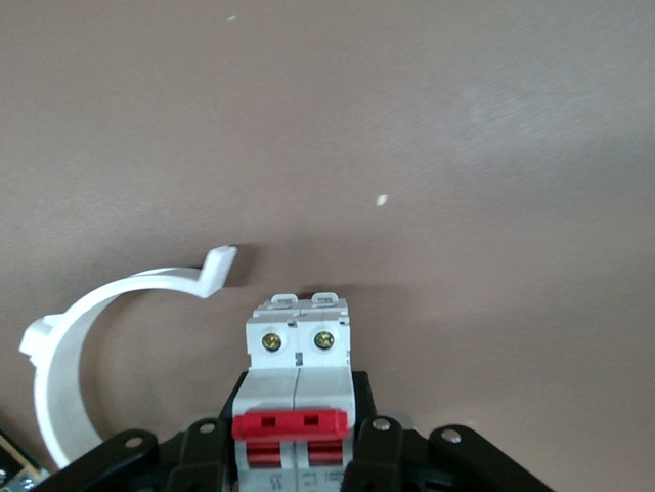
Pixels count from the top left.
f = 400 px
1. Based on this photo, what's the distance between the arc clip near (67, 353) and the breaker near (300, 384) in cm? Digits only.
13
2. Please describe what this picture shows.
The picture shows black gripper fingers holding a white two-pole circuit breaker with a red switch bar, beside a curved white plastic piece, against a plain brownish-grey surface with a few small white specks.
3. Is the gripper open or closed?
The gripper is closed around a white object with a red section.
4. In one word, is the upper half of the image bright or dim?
Dim
